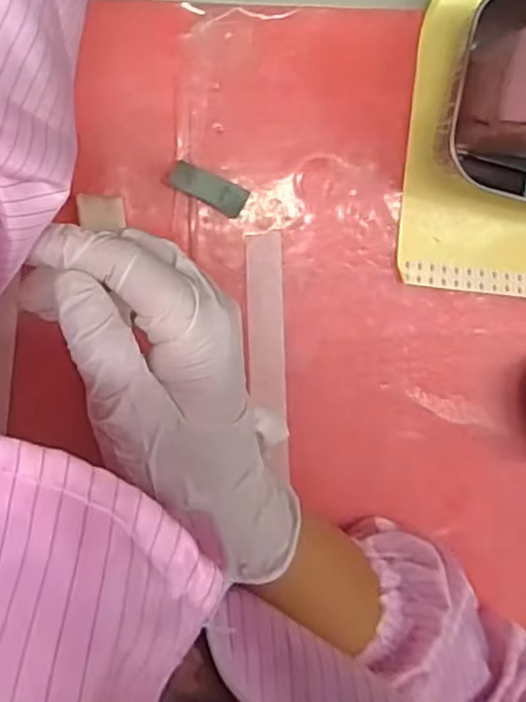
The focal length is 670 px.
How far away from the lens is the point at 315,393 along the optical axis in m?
0.38

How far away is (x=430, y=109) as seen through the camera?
35.3cm

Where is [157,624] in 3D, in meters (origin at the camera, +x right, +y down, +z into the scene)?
(-0.021, 0.049, 0.141)

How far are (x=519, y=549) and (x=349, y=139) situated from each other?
24.8 centimetres

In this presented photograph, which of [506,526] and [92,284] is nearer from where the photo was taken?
[92,284]

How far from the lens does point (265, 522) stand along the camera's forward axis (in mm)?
289

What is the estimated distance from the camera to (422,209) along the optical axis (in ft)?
1.21

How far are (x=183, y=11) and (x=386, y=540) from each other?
0.29m

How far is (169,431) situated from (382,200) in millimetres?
191

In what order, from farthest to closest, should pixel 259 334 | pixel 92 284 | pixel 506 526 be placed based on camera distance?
pixel 506 526
pixel 259 334
pixel 92 284

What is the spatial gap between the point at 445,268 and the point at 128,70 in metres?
0.20

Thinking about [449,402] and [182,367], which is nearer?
[182,367]

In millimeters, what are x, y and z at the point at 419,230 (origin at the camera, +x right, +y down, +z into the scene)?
(86, -69, 370)

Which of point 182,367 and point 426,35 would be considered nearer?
point 182,367

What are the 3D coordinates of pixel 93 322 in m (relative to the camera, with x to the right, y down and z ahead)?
(-0.057, -0.011, 0.226)

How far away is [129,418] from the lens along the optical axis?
0.762ft

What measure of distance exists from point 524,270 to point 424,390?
86 mm

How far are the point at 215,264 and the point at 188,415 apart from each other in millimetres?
132

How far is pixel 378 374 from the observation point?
0.39 m

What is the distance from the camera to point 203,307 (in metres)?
0.24

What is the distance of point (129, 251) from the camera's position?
0.758 feet

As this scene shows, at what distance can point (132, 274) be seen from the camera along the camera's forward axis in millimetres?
232

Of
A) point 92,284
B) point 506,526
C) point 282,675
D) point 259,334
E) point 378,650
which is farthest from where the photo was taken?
point 506,526
